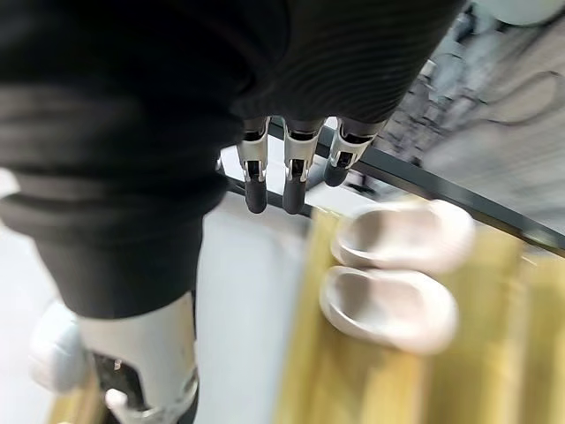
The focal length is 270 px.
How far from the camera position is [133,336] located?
0.064m

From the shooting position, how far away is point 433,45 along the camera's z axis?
0.056 m

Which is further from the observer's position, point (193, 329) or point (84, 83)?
point (193, 329)

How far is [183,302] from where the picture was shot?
0.227 ft

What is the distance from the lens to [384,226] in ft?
1.207

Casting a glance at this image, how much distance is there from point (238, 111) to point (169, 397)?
0.283ft

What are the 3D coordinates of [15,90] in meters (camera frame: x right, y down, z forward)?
(-0.036, -0.018, 0.036)

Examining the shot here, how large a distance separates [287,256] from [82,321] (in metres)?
0.492

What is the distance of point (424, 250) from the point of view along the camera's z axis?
312mm

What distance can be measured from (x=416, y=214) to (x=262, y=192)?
248 mm

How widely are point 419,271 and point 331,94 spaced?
1.037 ft

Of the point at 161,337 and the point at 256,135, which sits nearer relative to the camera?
the point at 161,337

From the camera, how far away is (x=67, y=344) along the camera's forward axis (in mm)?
212

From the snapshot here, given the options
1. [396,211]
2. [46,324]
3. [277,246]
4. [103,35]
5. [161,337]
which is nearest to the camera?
[103,35]

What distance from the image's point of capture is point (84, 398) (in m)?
0.246

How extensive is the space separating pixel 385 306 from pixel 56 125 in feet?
1.205

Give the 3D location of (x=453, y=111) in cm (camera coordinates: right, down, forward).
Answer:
(60.5, -37.0, 91.1)

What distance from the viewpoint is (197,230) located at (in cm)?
6.2

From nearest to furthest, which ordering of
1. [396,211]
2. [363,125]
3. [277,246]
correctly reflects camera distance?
[363,125] < [396,211] < [277,246]

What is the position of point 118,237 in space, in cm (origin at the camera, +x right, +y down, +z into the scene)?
(-3.0, 0.3, 5.0)

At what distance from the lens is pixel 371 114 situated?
7.4cm

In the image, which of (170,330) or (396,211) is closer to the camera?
(170,330)

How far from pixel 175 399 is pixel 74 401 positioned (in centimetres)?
25.0
